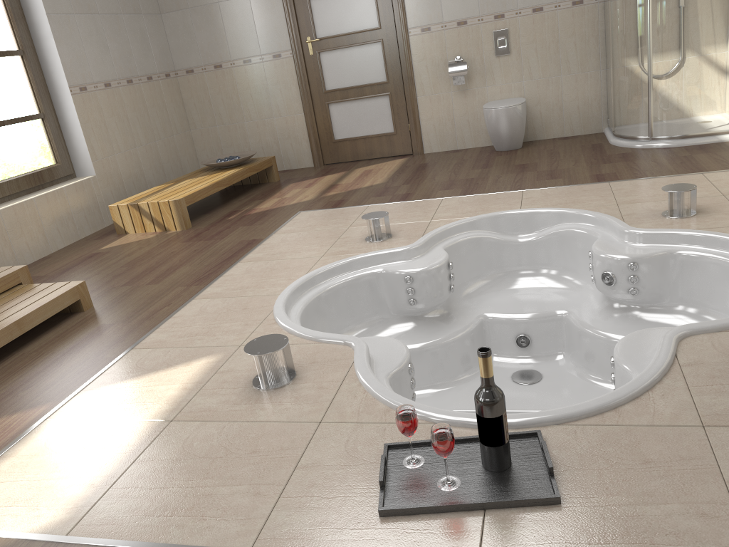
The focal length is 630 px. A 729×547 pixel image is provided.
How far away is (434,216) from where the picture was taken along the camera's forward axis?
3686 millimetres

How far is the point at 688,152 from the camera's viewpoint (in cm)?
415

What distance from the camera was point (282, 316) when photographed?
258 cm

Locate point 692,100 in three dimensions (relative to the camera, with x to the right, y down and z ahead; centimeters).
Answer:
(220, -116, 423)

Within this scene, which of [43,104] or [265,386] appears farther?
[43,104]

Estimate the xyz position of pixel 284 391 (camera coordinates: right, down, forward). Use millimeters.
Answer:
(-258, 380, 2037)

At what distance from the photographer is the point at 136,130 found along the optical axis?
5408 millimetres

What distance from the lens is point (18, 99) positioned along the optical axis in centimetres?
446

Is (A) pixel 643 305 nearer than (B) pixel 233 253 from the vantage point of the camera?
Yes

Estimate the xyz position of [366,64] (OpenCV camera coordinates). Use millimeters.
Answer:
(22, -1847, 5581)

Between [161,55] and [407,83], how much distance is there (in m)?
2.30

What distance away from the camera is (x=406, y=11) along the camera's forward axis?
530 centimetres

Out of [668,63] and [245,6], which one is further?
[245,6]

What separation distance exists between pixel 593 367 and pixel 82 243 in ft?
11.7

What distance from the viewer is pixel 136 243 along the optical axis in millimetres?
4290

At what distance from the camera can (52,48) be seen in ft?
15.1

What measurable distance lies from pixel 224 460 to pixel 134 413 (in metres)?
0.50

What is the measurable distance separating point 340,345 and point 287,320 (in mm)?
334

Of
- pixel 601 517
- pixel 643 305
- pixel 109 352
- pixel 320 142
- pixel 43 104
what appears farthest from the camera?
pixel 320 142

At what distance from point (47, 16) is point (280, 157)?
2.25 meters

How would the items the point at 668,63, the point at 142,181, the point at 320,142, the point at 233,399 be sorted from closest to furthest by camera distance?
the point at 233,399
the point at 668,63
the point at 142,181
the point at 320,142

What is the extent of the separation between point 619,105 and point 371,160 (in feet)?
7.13

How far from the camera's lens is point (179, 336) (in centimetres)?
261
